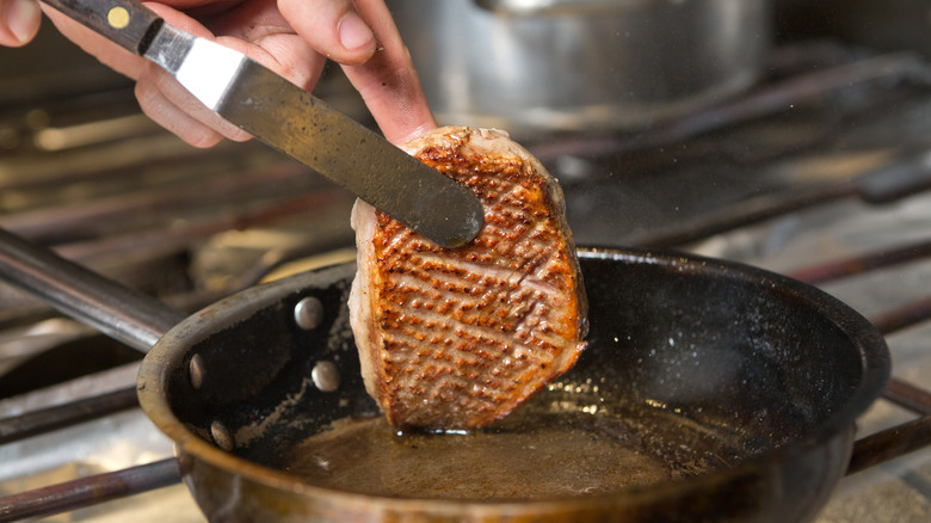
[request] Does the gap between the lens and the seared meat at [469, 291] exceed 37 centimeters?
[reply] Yes
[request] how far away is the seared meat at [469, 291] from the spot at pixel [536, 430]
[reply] 8.1 centimeters
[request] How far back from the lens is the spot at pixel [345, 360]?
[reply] 59.1 centimeters
